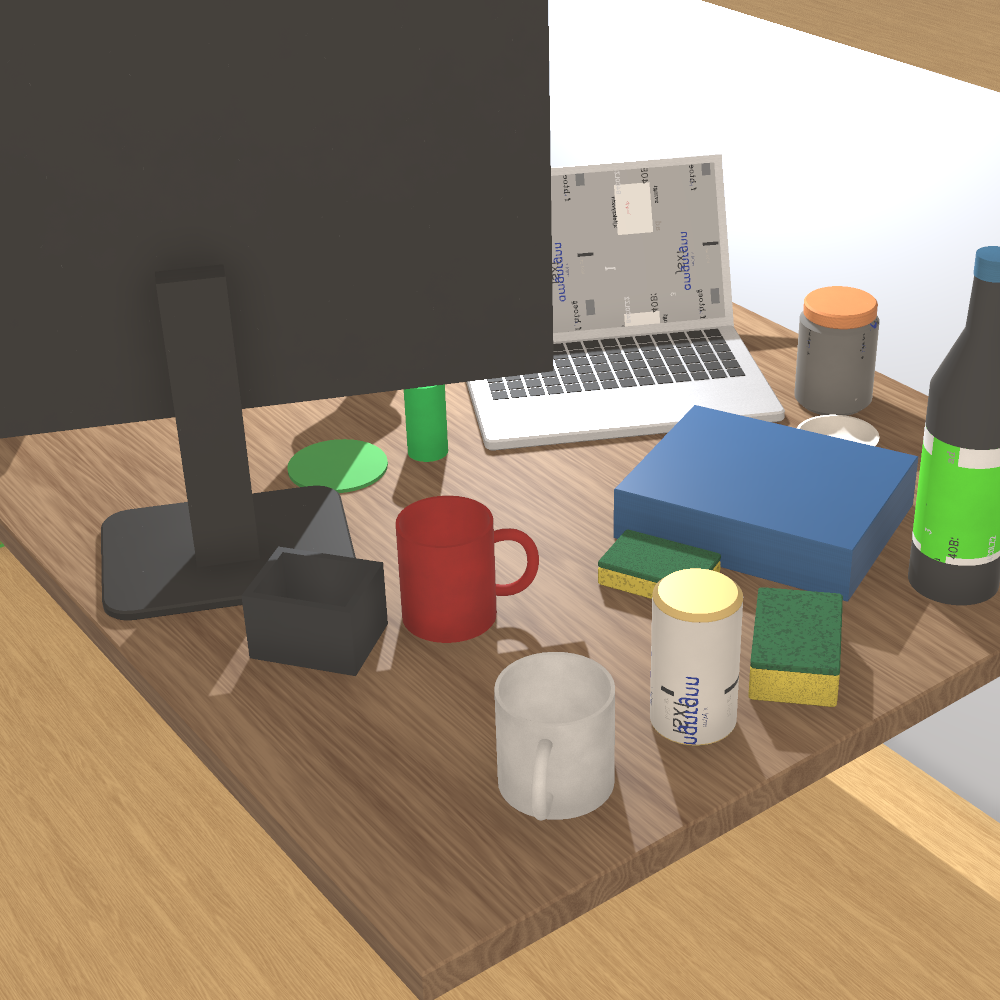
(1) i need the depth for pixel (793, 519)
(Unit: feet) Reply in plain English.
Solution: It's 4.8 ft away.
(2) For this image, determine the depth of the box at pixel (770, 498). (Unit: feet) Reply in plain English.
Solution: It's roughly 4.9 ft from the lens.
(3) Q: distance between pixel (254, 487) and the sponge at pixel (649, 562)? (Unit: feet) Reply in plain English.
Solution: Looks like 1.3 ft.
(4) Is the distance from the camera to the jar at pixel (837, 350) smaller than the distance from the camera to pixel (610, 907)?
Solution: Yes.
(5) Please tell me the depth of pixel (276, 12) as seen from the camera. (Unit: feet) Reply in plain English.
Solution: The depth is 4.3 ft.
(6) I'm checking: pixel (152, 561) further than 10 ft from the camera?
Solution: No.
